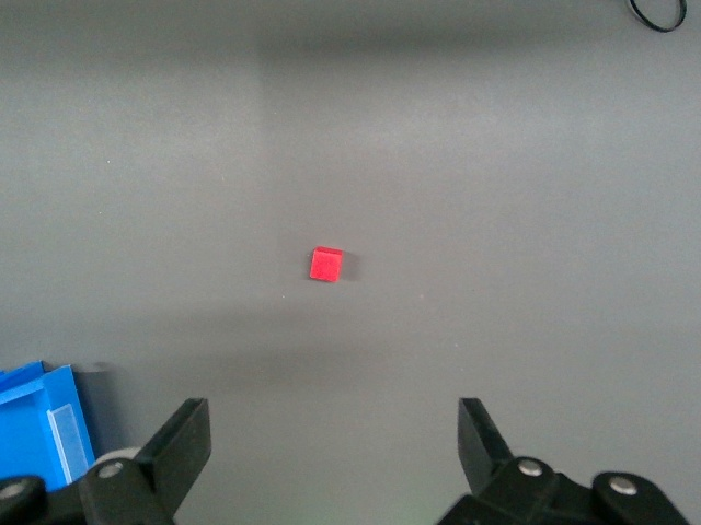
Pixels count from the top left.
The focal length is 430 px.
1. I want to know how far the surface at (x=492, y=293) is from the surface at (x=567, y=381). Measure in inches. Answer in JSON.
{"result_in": 6.8}
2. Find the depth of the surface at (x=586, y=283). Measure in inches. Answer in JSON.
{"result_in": 22.6}
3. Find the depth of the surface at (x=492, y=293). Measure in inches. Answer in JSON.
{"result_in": 22.8}
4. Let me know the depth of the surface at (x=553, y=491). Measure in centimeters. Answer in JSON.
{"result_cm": 9.6}
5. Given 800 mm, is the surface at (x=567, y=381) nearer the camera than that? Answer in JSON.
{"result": true}
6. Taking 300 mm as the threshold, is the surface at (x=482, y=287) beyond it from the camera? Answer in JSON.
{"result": true}
